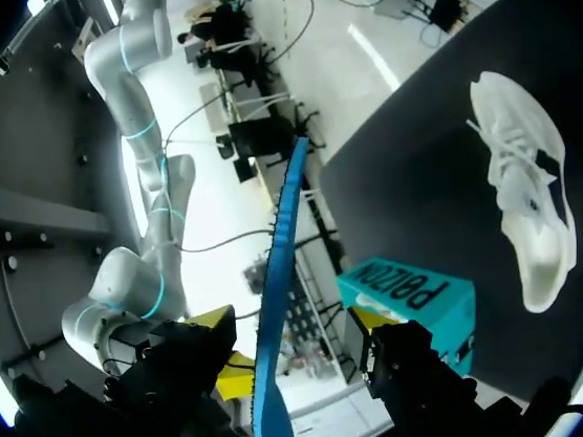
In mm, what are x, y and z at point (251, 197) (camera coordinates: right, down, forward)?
(-574, -300, 3115)

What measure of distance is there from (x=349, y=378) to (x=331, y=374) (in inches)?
12.54

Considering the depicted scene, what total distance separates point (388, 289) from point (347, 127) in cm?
170.2

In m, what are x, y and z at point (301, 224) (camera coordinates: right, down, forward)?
(0.144, 0.091, 3.214)

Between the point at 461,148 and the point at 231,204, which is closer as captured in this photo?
the point at 461,148

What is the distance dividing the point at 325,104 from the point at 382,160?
5.917 ft

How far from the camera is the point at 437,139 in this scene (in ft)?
1.024

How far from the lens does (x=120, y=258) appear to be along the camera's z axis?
26.2 cm

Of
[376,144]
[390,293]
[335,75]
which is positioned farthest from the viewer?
[335,75]

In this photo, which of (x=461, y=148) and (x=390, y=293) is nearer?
(x=461, y=148)

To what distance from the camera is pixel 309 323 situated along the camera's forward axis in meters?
2.706

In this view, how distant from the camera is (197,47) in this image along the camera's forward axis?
297.6 centimetres

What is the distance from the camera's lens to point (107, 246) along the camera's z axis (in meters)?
2.328

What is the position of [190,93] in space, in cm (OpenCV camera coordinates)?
(-175.3, -218.1, 312.0)

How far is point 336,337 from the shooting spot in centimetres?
315.5

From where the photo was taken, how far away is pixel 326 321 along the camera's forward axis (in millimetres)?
3084

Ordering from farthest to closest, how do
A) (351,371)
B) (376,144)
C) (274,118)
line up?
(351,371) → (274,118) → (376,144)

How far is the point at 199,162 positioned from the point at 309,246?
6.768ft

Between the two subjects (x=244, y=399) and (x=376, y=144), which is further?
(x=244, y=399)

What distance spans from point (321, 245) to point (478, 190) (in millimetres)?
3034

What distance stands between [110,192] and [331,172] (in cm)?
327.0

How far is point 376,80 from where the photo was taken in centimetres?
123.4

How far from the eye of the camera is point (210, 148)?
3.085 metres
